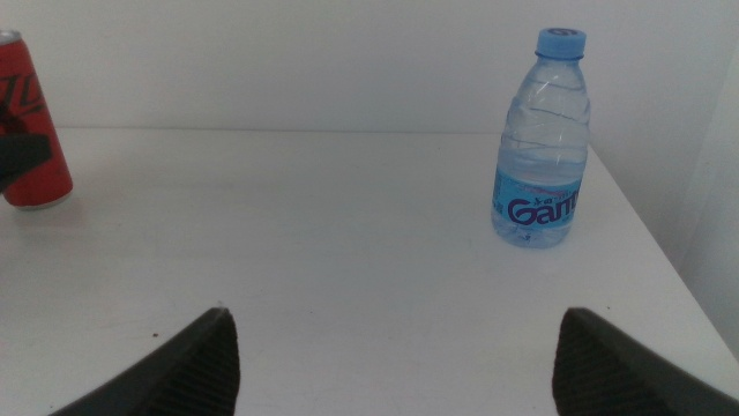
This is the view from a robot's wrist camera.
**Would a small pan to the left move the red can at (39,190) closer to the edge of the picture?**
No

**If the arm must stay on the far side of the red can at (39,190) from the bottle at (543,151), which side of the red can at (39,190) should it be on, left or right?**
Left

